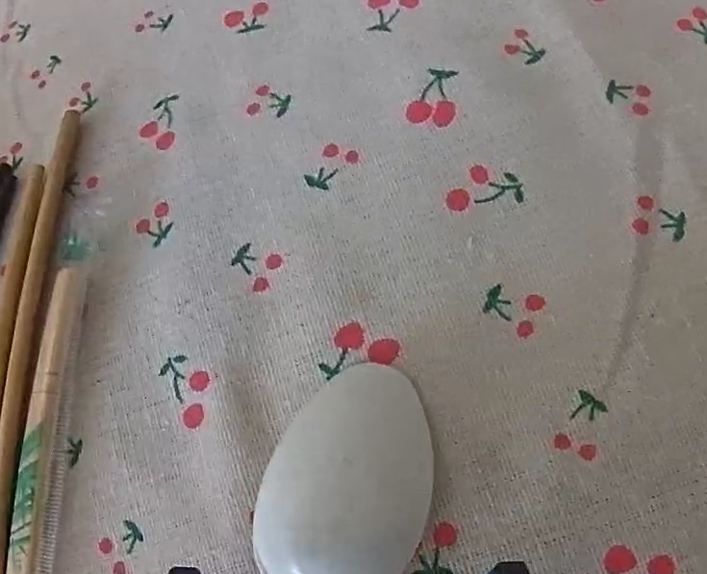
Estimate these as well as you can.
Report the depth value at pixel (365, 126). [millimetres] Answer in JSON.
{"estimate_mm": 173}
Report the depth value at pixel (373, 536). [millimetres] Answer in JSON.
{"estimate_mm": 136}
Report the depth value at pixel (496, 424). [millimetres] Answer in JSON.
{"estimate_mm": 140}
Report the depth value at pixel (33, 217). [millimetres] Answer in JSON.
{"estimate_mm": 188}
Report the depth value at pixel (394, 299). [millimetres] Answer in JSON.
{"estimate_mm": 155}
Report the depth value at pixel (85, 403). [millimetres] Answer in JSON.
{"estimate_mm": 164}
